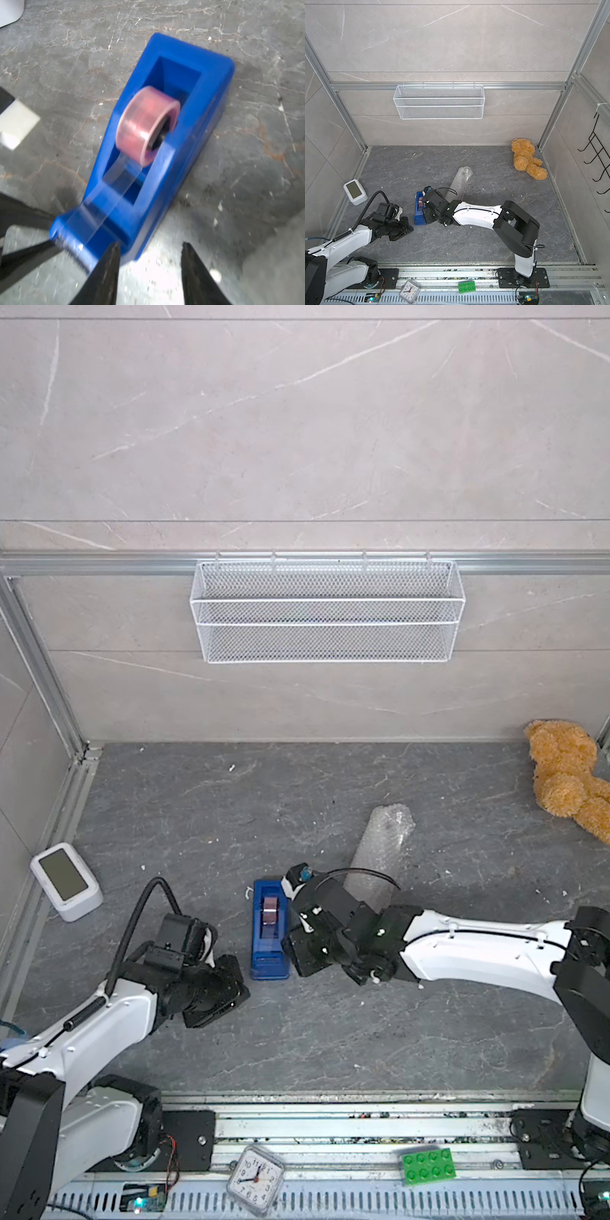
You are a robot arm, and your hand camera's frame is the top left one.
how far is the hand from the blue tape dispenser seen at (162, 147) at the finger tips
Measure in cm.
5.4 centimeters
